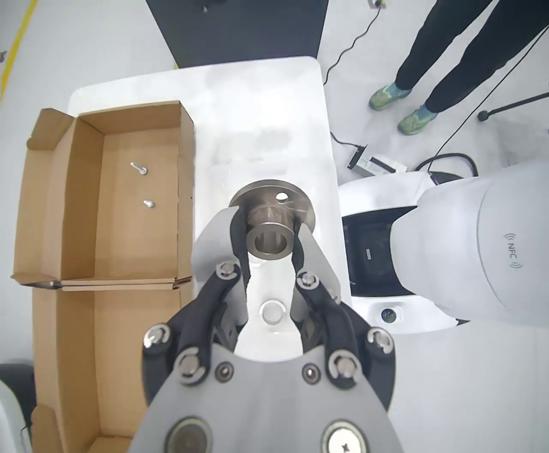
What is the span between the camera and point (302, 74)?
0.439 meters

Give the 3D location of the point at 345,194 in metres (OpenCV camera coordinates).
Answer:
(0.289, -0.128, 0.763)

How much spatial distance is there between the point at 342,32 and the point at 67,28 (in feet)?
6.743

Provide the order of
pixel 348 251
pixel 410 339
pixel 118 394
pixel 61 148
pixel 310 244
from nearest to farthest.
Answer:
pixel 310 244 → pixel 118 394 → pixel 61 148 → pixel 348 251 → pixel 410 339

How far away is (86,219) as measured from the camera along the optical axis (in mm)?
383

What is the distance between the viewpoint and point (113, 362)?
37.0 cm

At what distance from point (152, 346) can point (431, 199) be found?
403mm

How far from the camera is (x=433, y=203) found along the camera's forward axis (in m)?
0.306

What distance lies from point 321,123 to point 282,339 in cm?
43.0

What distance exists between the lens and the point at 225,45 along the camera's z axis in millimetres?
969

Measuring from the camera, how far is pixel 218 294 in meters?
0.081

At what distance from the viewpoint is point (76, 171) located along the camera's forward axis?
1.210 feet

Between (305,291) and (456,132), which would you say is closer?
(305,291)

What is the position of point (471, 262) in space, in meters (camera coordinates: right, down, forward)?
(0.262, 0.044, 0.248)

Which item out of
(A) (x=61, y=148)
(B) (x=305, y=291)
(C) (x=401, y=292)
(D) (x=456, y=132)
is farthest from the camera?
(D) (x=456, y=132)

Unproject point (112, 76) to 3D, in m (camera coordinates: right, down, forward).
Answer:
(-1.032, -1.013, 1.269)

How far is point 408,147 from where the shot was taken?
113.7 centimetres

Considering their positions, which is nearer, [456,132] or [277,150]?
[277,150]

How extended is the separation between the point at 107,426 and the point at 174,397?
0.532 meters

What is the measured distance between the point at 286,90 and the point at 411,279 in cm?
44.8

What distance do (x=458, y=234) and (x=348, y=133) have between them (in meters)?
1.070

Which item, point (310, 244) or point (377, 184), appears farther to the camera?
point (377, 184)

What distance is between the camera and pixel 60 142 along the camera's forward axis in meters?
0.424
